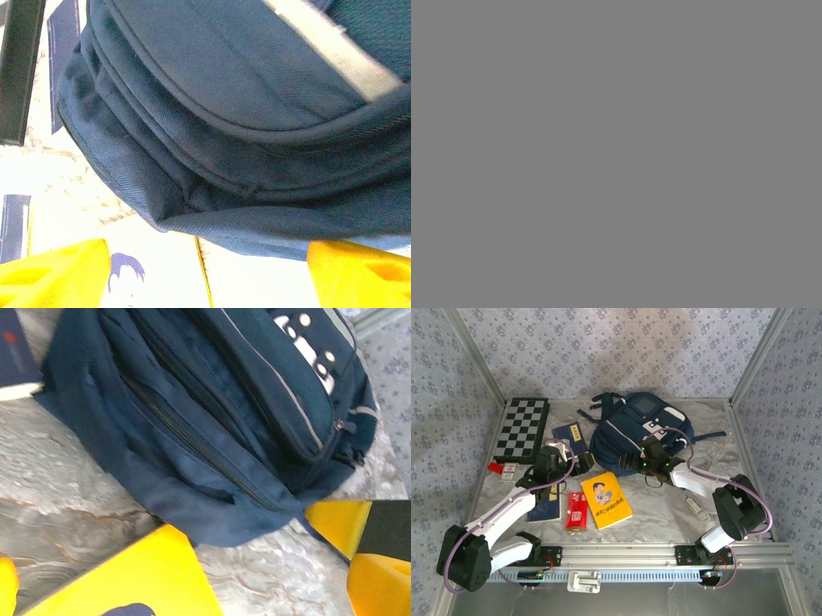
[request] Does the yellow book near (147, 602) lie on the left-hand or right-hand side of the gripper? Answer in a sentence.
[reply] For the yellow book near (147, 602), it's left.
[request] How far away along the pointing direction is the yellow book near (147, 602) from the gripper fingertips? Tell me briefly.
[reply] About 0.090 m.
[request] How far do you have to raise or lower the gripper, in its own frame, to point straight at the yellow book near (147, 602)? Answer in a sentence.
[reply] I'd say 0.120 m down.
